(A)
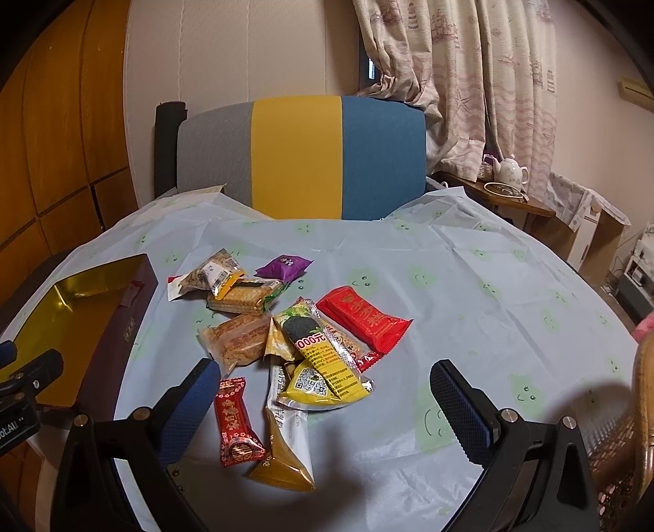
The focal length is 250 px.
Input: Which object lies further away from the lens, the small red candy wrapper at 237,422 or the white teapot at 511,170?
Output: the white teapot
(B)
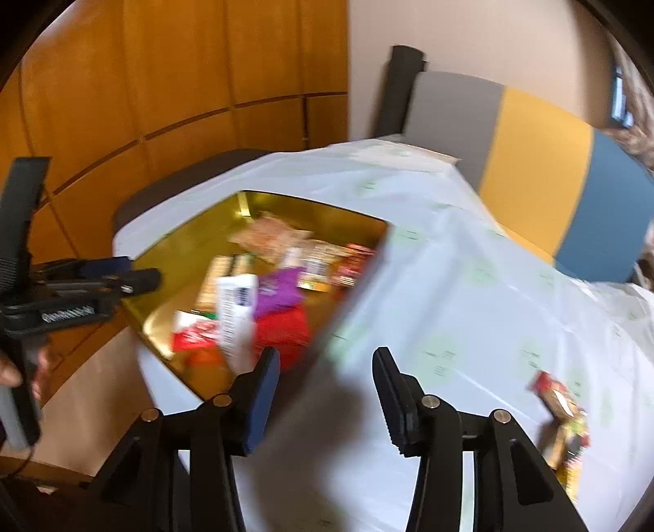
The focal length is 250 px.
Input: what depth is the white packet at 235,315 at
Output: approx. 9.6 inches
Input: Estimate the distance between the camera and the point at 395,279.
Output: approx. 11.9 inches
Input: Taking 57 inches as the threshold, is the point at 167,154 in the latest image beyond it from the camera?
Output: no
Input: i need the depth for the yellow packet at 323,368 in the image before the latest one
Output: approx. 7.6 inches
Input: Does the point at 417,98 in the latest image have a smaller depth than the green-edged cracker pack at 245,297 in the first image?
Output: no
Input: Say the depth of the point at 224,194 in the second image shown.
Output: approx. 20.3 inches
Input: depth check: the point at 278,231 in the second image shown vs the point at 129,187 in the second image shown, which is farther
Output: the point at 129,187 in the second image shown
